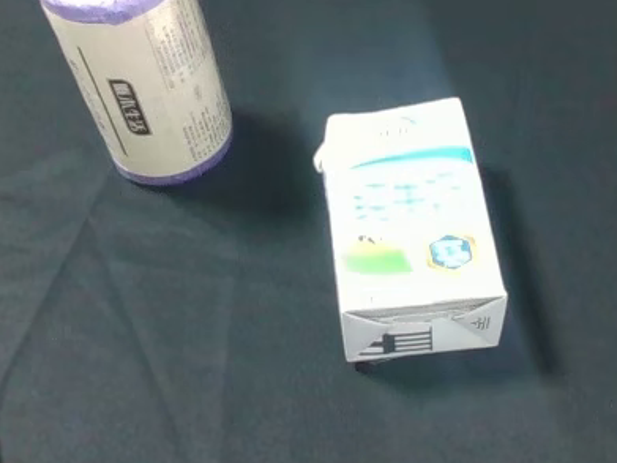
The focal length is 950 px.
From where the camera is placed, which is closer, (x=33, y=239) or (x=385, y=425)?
(x=385, y=425)

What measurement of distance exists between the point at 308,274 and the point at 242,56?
0.158 m

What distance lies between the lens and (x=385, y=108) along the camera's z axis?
1.638ft

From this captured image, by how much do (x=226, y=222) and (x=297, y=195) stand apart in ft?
0.123

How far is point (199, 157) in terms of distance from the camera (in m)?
0.469

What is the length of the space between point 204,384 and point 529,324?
0.466 ft

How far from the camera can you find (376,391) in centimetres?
39.9

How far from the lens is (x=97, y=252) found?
0.456m

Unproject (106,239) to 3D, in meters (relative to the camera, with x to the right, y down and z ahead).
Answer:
(-0.097, 0.004, 0.460)

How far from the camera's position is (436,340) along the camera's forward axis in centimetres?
39.4

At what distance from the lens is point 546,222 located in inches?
17.52

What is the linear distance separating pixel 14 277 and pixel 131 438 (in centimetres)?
10.7

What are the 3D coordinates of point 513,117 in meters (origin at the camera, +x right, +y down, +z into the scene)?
(0.106, -0.059, 0.488)

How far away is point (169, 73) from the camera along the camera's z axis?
42.3cm

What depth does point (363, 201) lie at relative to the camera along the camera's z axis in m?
0.401

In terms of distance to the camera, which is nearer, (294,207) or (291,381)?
(291,381)

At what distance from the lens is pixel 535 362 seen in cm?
40.1

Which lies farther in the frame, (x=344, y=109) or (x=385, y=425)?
(x=344, y=109)

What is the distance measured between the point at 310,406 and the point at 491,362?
7.9 centimetres

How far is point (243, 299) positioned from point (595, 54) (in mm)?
238

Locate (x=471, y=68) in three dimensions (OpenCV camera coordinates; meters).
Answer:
(0.088, -0.088, 0.513)
